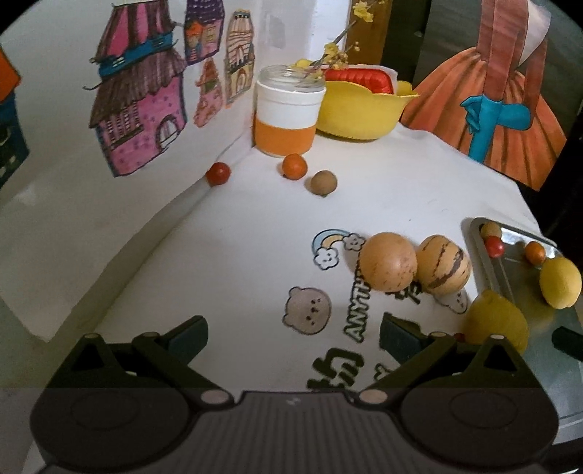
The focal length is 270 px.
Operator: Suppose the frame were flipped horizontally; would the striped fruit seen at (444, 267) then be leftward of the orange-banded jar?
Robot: yes
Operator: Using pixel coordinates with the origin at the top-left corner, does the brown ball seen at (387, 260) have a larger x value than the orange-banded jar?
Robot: yes
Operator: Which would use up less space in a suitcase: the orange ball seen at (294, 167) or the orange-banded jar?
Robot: the orange ball
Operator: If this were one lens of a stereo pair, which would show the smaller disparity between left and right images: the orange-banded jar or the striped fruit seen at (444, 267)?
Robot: the orange-banded jar
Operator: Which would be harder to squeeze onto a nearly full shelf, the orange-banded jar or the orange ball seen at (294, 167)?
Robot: the orange-banded jar
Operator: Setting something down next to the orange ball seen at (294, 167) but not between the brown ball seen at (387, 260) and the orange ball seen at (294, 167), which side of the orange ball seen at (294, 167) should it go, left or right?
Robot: left
